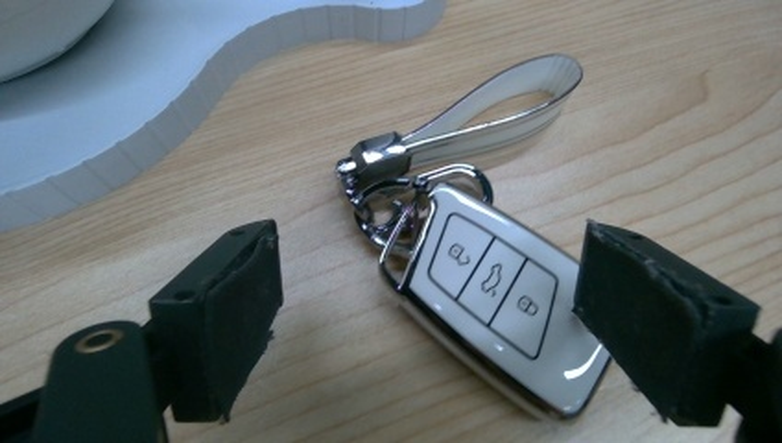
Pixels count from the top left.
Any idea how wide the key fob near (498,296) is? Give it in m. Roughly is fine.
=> 0.04 m
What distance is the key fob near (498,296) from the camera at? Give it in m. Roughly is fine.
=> 0.10 m
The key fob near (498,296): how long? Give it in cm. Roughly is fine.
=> 5 cm
